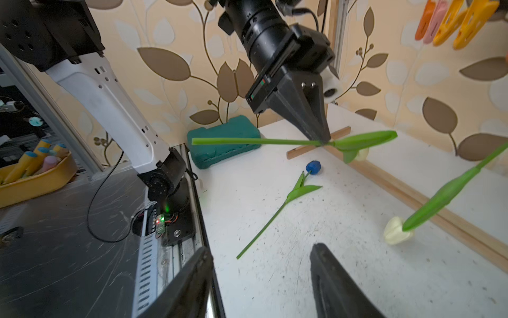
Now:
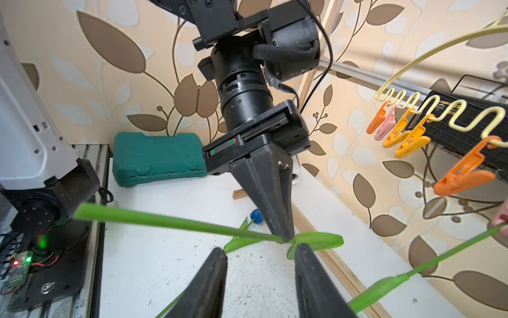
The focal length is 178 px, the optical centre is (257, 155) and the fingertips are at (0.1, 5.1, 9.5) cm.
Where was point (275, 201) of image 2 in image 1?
[306, 115]
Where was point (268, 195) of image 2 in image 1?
[299, 113]
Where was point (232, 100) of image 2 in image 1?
[253, 47]
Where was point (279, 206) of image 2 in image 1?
[310, 119]
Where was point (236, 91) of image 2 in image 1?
[254, 36]
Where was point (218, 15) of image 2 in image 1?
out of view
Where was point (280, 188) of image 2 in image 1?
[308, 105]
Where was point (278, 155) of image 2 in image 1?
[300, 78]
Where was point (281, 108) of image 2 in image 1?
[290, 36]
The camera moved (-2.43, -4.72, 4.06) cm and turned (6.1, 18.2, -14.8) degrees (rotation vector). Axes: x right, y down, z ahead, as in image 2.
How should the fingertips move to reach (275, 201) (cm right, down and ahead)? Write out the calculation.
In image 1: (306, 115)
Lens distortion: small, but non-square pixels can throw off triangulation
Estimated depth ≈ 14.9 cm
Right of the camera ≈ 1.5 cm
Down from the camera ≈ 3.5 cm
From the fingertips = (right, down, depth) - fingertips = (1.5, 3.5, 14.9) - (0.1, 5.1, 9.5) = (1.4, -1.6, 5.4) cm
Between the fingers? no
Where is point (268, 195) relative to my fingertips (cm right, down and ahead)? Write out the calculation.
In image 1: (299, 113)
Lens distortion: small, but non-square pixels can throw off triangulation
Estimated depth ≈ 15.0 cm
Right of the camera ≈ 0.9 cm
Down from the camera ≈ 3.1 cm
From the fingertips = (right, down, depth) - fingertips = (0.9, 3.1, 15.0) - (0.1, 5.1, 9.5) = (0.8, -2.0, 5.5) cm
Between the fingers? no
